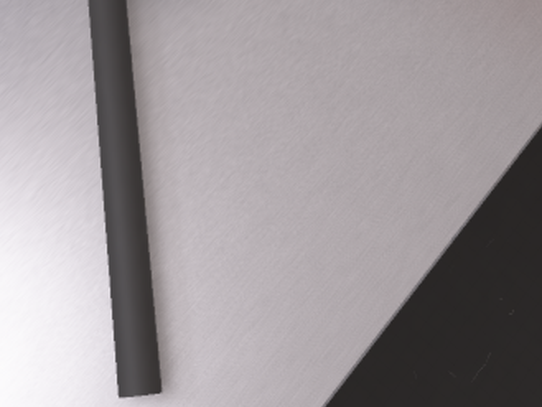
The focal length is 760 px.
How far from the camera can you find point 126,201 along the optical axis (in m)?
0.444

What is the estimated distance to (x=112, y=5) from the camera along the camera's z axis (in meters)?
0.470

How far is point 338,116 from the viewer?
19.75 inches

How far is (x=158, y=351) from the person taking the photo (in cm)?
45.4

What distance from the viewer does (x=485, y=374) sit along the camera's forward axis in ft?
3.589

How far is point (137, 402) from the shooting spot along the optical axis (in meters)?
0.446

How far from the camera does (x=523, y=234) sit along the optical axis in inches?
45.13
